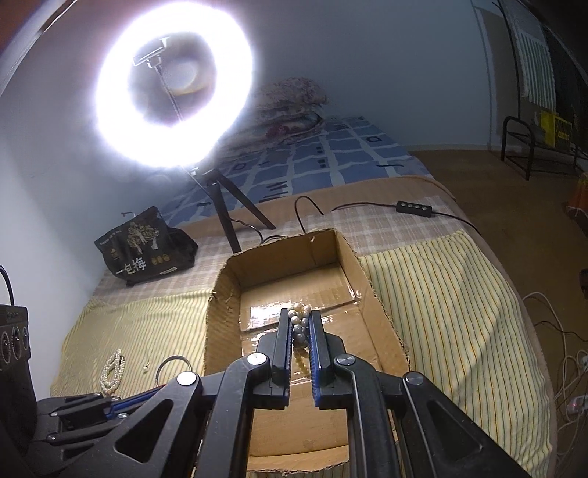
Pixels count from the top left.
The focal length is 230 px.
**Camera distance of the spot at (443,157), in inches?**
49.2 inches.

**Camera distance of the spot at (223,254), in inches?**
17.2 inches.

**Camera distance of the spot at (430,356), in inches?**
7.6 inches.

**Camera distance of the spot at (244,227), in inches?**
19.4 inches.

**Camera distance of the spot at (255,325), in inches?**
11.1 inches.

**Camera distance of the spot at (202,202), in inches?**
28.2 inches.

